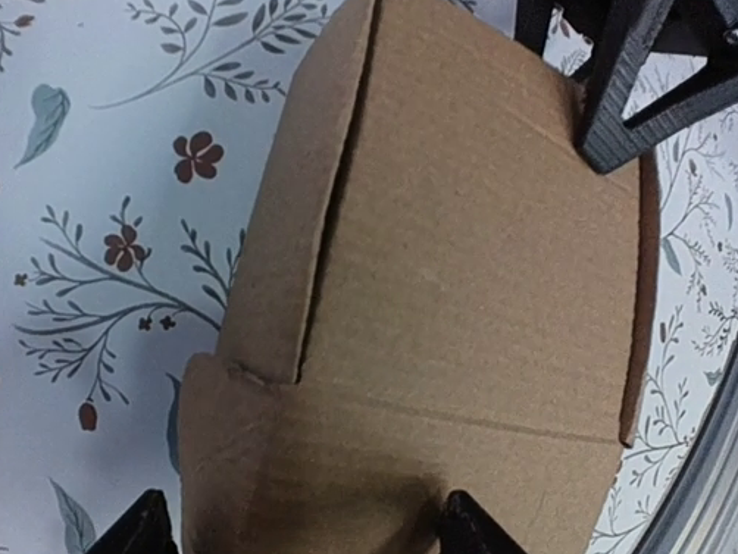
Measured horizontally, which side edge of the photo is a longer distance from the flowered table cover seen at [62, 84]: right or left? right
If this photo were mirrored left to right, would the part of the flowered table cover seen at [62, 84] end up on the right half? yes
